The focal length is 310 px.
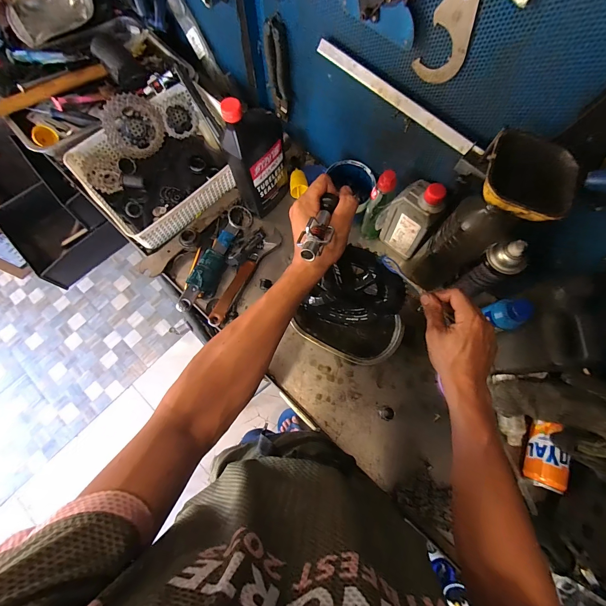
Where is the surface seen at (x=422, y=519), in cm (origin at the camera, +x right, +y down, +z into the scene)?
(19.5, 35.4, 50.4)

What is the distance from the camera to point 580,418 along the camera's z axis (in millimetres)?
480

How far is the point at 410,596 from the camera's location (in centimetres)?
23.9

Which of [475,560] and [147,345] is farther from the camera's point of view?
[147,345]

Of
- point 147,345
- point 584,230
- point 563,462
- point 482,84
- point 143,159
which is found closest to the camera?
point 482,84

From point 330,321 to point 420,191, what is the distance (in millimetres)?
271

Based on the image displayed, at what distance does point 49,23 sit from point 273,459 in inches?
41.20

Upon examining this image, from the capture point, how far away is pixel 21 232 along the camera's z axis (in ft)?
3.239

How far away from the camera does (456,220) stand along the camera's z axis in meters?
0.430

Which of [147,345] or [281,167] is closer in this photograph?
[281,167]

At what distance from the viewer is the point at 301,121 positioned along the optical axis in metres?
0.669

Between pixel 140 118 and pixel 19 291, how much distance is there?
1.431 metres

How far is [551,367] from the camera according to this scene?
458mm

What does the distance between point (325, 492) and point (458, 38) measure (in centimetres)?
53.5

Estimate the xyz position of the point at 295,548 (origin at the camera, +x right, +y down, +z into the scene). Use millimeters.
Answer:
(-7, 216, 271)

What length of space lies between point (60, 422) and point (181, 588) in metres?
1.540

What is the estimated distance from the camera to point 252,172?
54.6 cm

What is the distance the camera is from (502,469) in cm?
34.5

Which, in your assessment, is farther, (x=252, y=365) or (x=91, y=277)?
(x=91, y=277)

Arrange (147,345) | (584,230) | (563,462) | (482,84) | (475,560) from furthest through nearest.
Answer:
(147,345) > (563,462) > (584,230) > (482,84) > (475,560)

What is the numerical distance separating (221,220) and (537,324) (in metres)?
0.600

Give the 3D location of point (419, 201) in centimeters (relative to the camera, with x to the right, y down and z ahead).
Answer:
(19.1, -16.6, 50.5)

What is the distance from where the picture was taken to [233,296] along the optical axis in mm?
613
